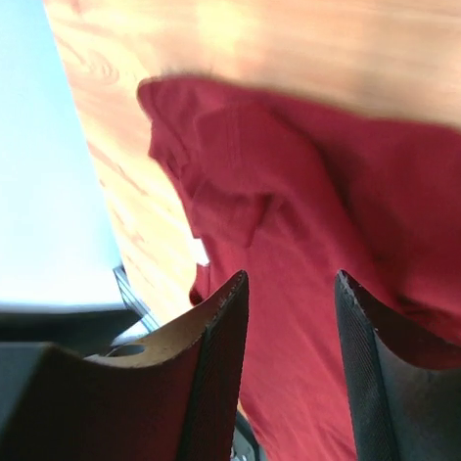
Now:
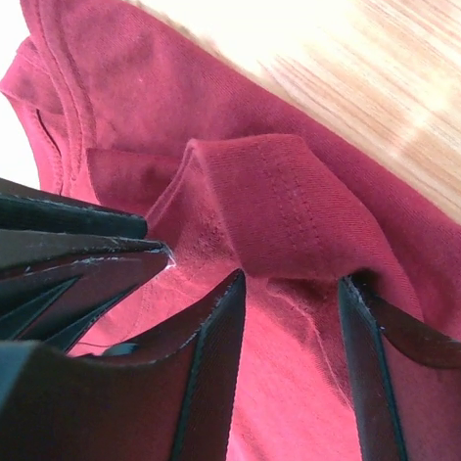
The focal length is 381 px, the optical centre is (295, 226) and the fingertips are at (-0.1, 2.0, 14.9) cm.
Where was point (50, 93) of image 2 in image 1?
[167, 148]
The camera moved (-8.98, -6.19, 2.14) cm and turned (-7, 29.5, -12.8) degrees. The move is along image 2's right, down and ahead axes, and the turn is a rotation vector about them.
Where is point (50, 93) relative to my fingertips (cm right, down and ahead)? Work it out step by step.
In image 1: (167, 148)
Lens distortion: small
Corrected for the turn = (167, 148) rotated by (7, -29.5, 12.8) degrees = (-100, -14)
Disparity in x = -100 - 50 = -150 px
Pixels from centre = -100 - 295 = -395 px
Depth = (focal length · move right - pixels from centre · move ahead) / disparity = (381 · (-8.98) - (-395) · 2.14) / (-150) = (-3421.38 - (-845.3)) / (-150) = -2576.08 / (-150) = 17.2 cm
Right of the camera ≈ -11.2 cm
Down from the camera ≈ -6.1 cm
Offset = (right, down, depth) - fingertips = (-11.2, -6.1, 17.2) - (-0.1, 2.0, 14.9) = (-11.1, -8.1, 2.3) cm
Is that point where the fingertips would close? no
